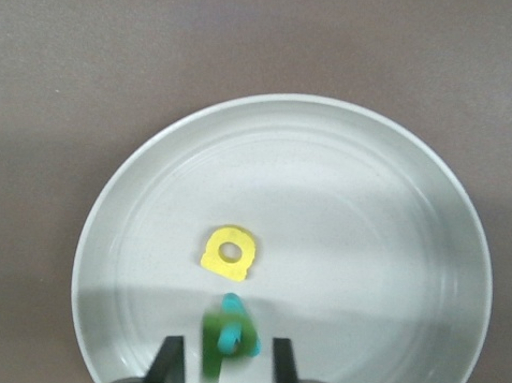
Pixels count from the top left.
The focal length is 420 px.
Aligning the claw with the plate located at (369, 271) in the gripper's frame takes 0.070m right and 0.022m up.
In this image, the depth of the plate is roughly 0.215m.
